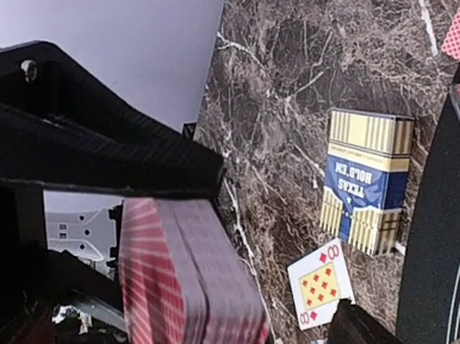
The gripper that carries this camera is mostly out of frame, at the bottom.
1. Which way is the card at (319, 282) from the fingertips, left or right, and how far? No need to be exact.
107 mm to the right
2. Checking: how far is the card at (319, 282) from my camera right now? No need to be exact.
314 mm
